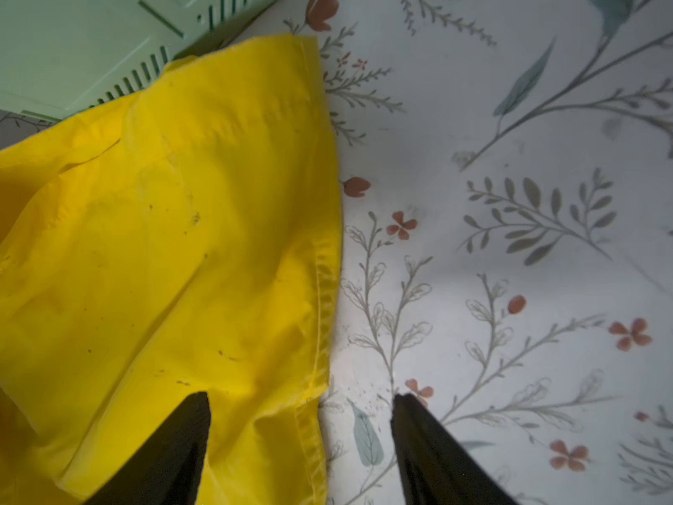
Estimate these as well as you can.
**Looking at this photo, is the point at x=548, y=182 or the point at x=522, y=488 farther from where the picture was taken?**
point at x=522, y=488

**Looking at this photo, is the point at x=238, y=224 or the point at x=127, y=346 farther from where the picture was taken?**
point at x=127, y=346

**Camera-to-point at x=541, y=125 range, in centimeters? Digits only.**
12

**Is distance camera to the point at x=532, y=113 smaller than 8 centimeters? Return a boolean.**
False

